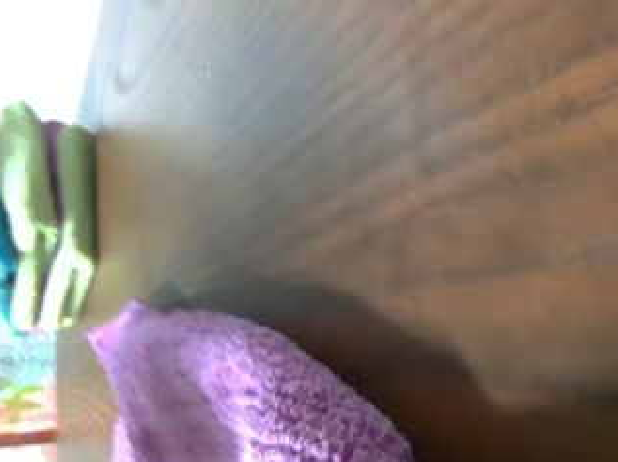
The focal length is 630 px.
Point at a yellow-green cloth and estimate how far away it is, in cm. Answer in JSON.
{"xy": [69, 281], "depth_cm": 49.5}
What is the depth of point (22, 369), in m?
1.088
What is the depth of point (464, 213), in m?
0.094
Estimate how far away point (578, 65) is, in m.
0.075
